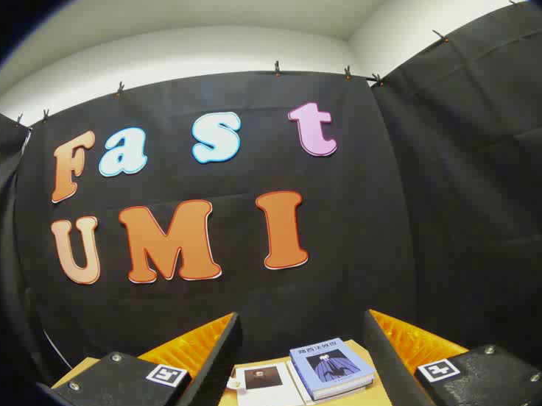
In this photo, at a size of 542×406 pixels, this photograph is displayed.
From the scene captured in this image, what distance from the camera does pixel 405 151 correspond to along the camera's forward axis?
3.169 feet

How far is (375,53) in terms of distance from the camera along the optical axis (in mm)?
1419

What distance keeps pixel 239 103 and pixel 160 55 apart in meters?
1.006

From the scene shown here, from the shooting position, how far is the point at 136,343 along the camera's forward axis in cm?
68.4

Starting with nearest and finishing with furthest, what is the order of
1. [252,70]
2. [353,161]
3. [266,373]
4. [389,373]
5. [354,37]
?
1. [389,373]
2. [266,373]
3. [353,161]
4. [252,70]
5. [354,37]

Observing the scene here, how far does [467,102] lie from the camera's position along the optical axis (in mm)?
627

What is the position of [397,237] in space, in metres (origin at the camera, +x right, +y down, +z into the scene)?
(0.532, 0.167, 0.913)

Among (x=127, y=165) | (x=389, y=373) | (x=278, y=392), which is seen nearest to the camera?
(x=389, y=373)

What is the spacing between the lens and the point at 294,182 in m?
0.920

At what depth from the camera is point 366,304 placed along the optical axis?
82.7 centimetres

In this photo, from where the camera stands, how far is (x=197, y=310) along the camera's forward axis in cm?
75.6

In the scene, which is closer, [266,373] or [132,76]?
[266,373]

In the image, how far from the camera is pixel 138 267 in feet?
2.506

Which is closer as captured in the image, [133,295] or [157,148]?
[133,295]

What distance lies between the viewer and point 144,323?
713 mm

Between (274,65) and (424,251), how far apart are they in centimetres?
133.4

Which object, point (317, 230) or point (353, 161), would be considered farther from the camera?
point (353, 161)

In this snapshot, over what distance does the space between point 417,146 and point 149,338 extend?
1435 mm

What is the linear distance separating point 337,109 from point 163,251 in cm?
102.0

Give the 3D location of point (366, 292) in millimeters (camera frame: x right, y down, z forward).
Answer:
(370, 406, 839)

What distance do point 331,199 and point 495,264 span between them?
0.695 meters

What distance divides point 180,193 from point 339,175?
62.9 centimetres

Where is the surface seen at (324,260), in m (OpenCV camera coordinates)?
(0.196, 0.247, 0.861)
